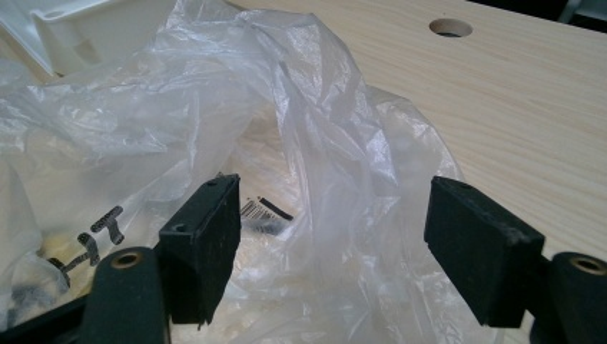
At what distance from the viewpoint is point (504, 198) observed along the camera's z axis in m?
0.21

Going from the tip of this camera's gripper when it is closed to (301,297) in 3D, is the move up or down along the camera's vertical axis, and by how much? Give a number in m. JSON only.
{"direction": "down", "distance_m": 0.063}

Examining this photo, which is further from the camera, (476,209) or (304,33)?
(304,33)

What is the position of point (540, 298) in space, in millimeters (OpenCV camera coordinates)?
(48, 26, 63)

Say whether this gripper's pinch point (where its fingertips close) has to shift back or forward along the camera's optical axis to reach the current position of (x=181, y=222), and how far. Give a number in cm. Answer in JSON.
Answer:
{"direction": "back", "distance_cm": 4.2}

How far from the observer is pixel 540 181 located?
218 mm

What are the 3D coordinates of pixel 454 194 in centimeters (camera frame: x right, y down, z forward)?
(4.1, 0.6, 8.5)

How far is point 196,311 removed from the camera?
70 millimetres

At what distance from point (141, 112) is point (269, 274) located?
0.12 m

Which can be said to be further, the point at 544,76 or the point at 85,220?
the point at 544,76

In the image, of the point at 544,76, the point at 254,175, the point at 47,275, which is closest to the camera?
the point at 47,275

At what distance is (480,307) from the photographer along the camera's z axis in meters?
0.07

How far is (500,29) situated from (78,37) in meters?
0.44

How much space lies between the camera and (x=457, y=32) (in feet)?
1.25

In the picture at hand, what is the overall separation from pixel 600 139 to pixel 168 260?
31.6 centimetres

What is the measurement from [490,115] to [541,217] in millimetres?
102

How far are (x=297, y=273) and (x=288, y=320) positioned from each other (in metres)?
0.03

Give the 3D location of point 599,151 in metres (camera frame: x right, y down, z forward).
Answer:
(0.223, -0.015, 0.233)

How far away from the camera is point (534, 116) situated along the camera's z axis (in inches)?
10.28

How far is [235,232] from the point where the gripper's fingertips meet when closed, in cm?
3.6

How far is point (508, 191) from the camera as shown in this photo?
214 mm

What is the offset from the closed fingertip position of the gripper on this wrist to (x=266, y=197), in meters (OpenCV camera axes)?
(-0.034, 0.011, 0.108)

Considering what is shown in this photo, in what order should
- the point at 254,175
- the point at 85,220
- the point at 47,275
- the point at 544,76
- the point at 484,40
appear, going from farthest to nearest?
the point at 484,40 > the point at 544,76 > the point at 254,175 > the point at 85,220 > the point at 47,275

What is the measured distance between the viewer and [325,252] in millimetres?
182

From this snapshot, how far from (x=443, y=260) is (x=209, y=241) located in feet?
0.21

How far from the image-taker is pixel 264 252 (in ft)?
0.63

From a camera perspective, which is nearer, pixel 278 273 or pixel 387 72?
pixel 278 273
